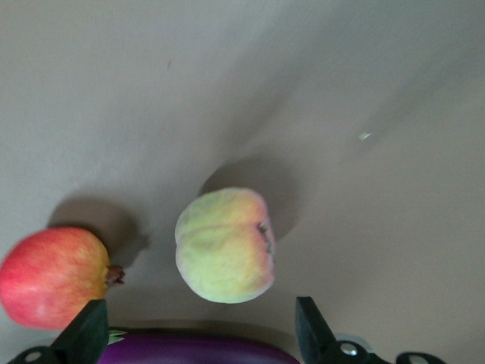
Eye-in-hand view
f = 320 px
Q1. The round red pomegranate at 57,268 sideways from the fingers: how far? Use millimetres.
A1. Estimate: 101 millimetres left.

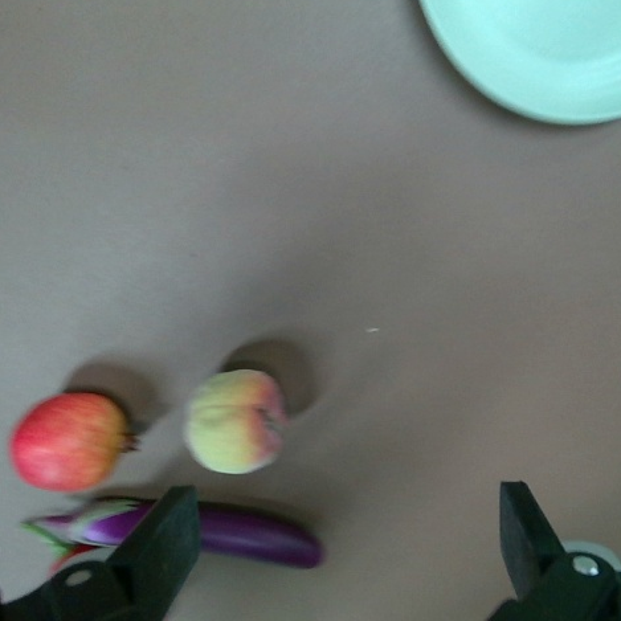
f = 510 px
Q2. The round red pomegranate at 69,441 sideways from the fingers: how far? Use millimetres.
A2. Estimate: 217 millimetres left.

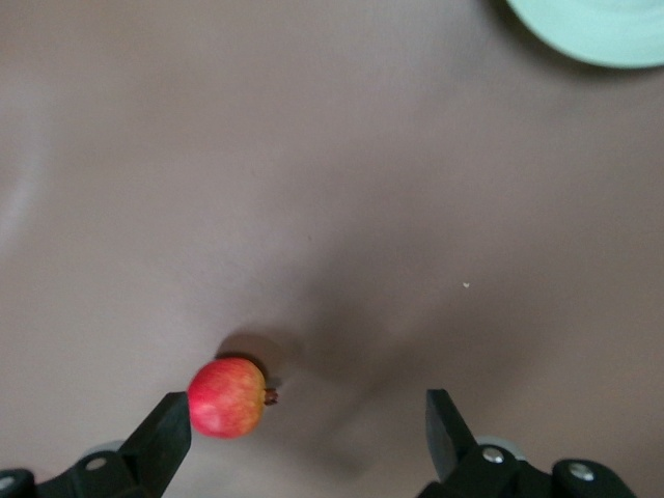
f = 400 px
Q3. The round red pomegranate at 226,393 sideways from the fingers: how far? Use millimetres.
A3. Estimate: 85 millimetres left.

